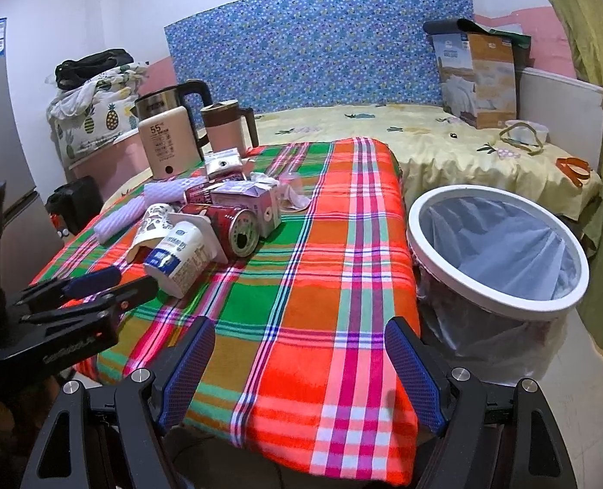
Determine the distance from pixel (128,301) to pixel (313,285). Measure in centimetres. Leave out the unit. 14.4
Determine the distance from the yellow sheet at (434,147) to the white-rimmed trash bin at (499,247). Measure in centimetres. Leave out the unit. 48.9
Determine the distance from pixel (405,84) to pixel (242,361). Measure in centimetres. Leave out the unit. 165.5
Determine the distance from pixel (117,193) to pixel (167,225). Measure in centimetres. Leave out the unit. 76.6
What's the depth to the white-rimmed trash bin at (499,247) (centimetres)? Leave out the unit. 31.8
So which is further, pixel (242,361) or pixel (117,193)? pixel (117,193)
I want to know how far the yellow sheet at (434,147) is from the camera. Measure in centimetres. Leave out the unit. 69.4
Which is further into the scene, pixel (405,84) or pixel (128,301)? pixel (405,84)
